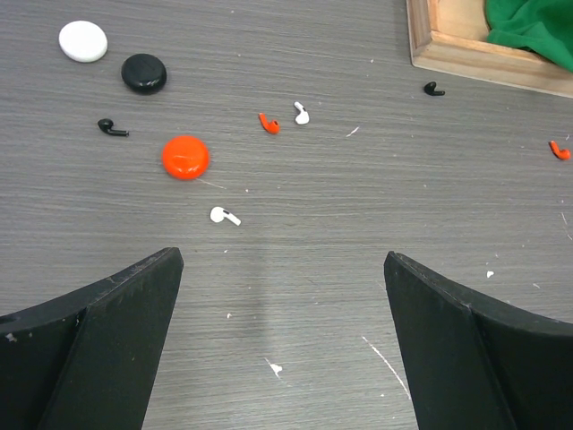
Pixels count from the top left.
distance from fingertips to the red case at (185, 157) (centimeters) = 25.4
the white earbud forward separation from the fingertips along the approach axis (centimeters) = 15.2
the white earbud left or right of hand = left
